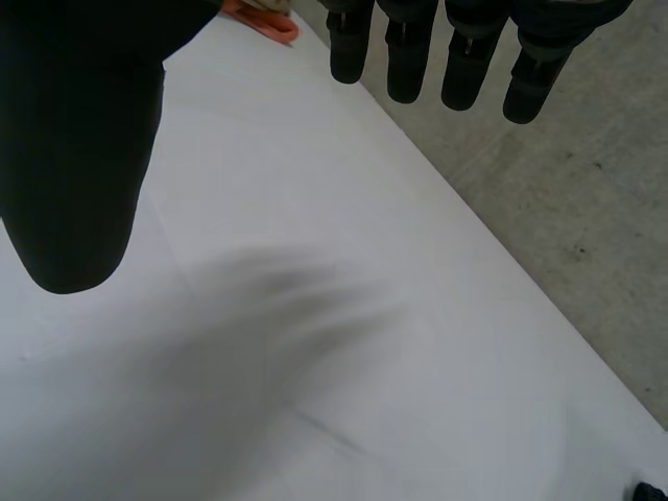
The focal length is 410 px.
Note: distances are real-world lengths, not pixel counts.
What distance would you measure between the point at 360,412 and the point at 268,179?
194 mm

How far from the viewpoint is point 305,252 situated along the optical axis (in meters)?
0.298

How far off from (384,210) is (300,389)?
0.256 m

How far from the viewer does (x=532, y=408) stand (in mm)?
345

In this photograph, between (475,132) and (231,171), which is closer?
(231,171)

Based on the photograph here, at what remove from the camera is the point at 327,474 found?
7.55 inches

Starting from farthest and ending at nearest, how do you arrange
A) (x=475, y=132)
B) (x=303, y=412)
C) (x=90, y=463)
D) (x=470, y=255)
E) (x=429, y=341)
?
(x=475, y=132) > (x=470, y=255) > (x=429, y=341) > (x=303, y=412) > (x=90, y=463)

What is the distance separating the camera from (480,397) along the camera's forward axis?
0.309 metres

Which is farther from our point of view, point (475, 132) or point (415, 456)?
point (475, 132)

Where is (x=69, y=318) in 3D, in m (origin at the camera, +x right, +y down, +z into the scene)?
(-0.109, 0.030, 0.171)

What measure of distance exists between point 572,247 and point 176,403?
58.1cm

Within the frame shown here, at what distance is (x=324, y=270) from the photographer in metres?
0.296

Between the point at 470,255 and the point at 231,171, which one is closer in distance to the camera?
the point at 231,171

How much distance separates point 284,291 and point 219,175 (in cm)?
10.4

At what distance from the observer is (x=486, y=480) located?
0.829 feet

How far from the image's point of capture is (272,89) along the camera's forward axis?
0.478 meters

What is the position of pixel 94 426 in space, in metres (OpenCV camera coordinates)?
(-0.087, 0.066, 0.150)

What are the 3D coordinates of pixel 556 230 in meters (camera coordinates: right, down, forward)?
(0.328, -0.024, 0.592)

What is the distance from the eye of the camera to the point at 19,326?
0.158 meters

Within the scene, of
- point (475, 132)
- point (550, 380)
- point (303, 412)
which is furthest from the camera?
point (475, 132)

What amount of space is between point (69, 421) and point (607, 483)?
39.9 centimetres

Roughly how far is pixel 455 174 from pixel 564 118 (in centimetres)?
17.4

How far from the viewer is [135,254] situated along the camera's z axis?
211 mm
